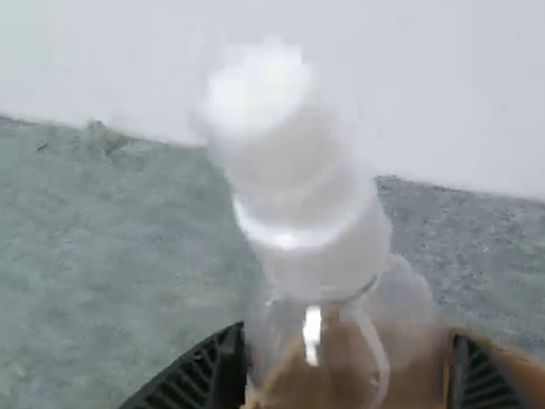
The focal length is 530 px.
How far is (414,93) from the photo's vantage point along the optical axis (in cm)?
35.7

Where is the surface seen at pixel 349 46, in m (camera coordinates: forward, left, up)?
(0.359, -0.051, 0.105)

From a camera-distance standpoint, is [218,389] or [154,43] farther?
[154,43]

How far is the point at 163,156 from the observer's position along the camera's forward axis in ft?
1.44

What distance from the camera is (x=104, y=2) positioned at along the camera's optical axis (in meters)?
0.44

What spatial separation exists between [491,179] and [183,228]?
215mm

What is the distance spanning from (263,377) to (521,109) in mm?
278

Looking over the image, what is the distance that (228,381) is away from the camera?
0.369ft

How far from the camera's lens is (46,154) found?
1.563 feet

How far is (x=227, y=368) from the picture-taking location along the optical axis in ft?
0.36

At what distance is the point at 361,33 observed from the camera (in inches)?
13.74

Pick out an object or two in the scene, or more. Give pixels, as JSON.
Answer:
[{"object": "clear bottle", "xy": [313, 247]}]

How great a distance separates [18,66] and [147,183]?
0.777 ft

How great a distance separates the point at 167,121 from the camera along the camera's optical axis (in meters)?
0.49

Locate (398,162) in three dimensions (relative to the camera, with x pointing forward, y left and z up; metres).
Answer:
(0.394, -0.094, 0.031)

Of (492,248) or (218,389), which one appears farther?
(492,248)

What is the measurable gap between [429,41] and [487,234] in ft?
0.42

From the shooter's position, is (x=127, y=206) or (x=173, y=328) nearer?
(x=173, y=328)
